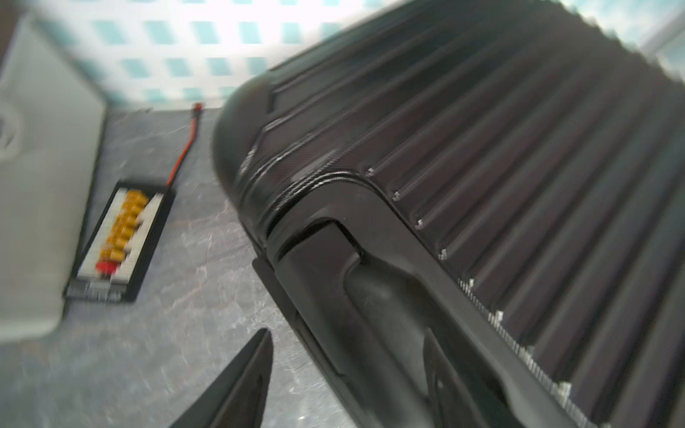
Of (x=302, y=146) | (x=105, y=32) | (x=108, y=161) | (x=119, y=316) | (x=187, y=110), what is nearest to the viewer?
(x=302, y=146)

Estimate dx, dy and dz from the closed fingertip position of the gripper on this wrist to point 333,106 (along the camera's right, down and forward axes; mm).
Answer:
(-7, -109, 50)

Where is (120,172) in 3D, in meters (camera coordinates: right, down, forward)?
(-0.322, -0.049, 0.343)

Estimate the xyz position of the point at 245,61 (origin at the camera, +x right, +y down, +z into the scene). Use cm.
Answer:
(-15.5, -21.8, 37.7)

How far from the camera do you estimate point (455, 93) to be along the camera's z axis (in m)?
0.15

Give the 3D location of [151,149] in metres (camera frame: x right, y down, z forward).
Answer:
(-0.291, -0.084, 0.361)

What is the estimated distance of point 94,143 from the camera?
1.131 feet

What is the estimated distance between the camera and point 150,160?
35.5 centimetres

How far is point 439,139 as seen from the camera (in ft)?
0.46

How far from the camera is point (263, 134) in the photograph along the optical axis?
0.14 metres

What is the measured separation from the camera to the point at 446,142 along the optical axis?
138mm

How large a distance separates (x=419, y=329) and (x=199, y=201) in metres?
0.33

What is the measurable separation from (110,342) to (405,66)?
399 mm

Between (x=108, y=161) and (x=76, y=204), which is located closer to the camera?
(x=76, y=204)

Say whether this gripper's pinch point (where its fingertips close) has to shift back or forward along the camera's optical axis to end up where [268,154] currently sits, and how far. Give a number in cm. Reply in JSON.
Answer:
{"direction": "forward", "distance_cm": 4.0}

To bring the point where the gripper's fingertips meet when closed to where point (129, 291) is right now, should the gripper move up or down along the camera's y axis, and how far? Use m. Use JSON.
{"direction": "down", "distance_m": 0.040}

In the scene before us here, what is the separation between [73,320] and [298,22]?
1.487 feet

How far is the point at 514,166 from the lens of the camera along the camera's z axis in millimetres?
134

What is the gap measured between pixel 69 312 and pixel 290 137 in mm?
353

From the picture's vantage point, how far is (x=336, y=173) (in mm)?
133

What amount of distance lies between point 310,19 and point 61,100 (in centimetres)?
33.8

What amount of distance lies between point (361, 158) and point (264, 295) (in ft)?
0.80

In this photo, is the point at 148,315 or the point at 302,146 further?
the point at 148,315

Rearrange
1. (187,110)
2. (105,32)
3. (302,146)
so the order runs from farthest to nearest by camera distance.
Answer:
(187,110)
(105,32)
(302,146)

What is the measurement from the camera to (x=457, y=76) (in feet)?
0.51

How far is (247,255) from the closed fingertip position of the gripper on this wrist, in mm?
261

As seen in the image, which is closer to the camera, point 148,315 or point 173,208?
point 148,315
